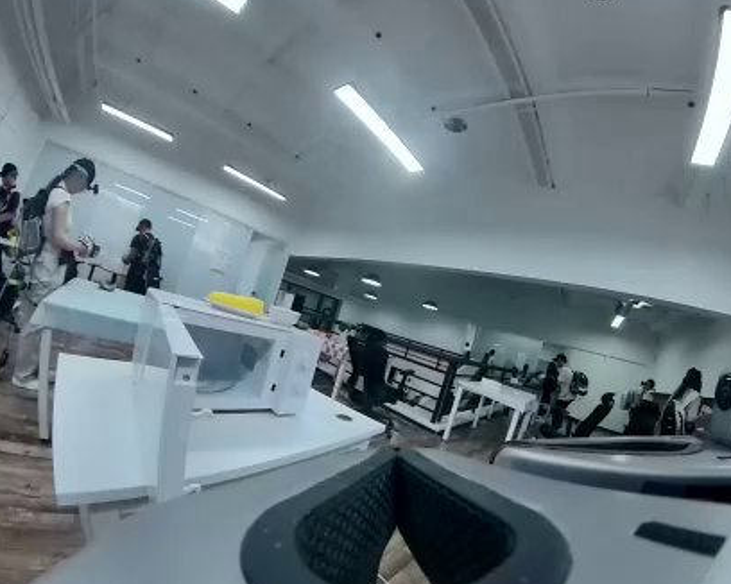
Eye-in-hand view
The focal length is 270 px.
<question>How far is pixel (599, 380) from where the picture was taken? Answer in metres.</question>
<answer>about 3.80 m</answer>
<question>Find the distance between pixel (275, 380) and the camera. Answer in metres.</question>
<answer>about 0.73 m</answer>
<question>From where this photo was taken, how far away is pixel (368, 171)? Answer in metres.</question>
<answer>about 4.54 m</answer>
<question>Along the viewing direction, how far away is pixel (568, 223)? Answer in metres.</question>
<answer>about 2.64 m</answer>
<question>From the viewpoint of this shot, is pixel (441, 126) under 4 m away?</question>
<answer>yes</answer>
